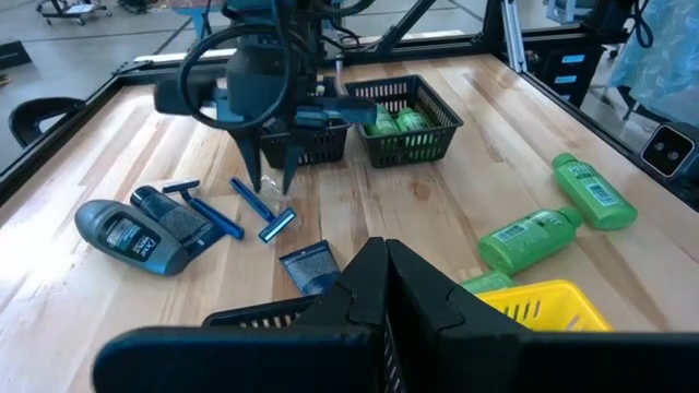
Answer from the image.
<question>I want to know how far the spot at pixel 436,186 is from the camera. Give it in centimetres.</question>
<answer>38.8</answer>
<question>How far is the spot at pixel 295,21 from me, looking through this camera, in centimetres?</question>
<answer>27.1</answer>
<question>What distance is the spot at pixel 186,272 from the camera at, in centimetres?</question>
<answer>31.2</answer>
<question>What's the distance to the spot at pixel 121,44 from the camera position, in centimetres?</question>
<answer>391.1</answer>
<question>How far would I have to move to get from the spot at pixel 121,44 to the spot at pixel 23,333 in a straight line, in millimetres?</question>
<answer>4687</answer>
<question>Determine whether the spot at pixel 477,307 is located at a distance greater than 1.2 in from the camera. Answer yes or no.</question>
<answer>yes</answer>
